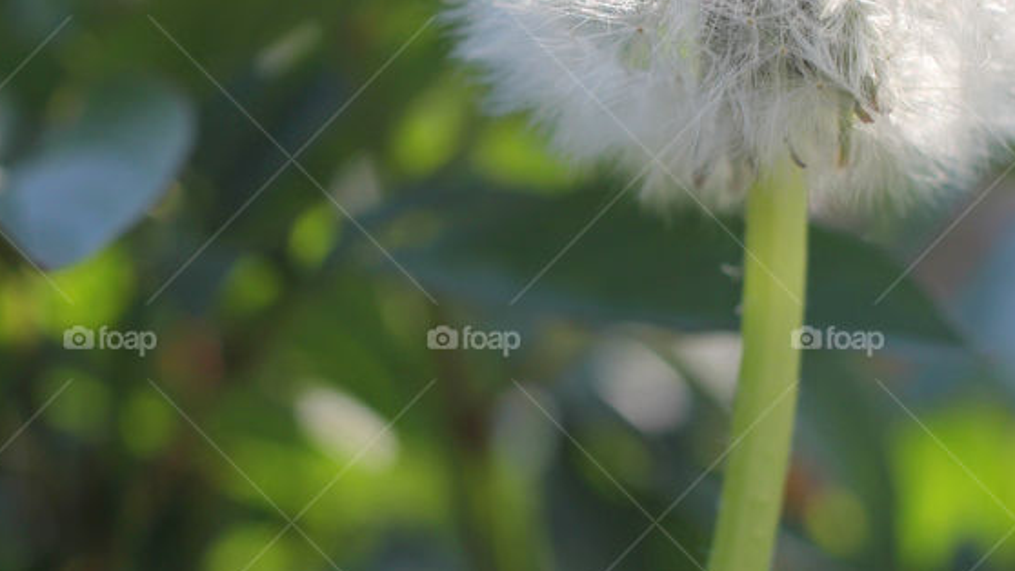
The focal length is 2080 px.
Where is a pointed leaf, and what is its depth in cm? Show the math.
Position in the image: (632, 262)
Opposite edges: (370, 224), (954, 328)
Apparent size = √((954 - 370)² + (328 - 224)²) = 593 px
True size ≈ 5.4 cm
Distance = focal length × true size / apparent size = 2080 × 5.4 / 593 = 18.9 cm
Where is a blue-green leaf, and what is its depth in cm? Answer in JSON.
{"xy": [70, 175], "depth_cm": 18.0}
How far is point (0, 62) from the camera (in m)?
0.215
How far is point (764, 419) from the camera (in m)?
0.144
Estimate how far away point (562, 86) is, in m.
0.160
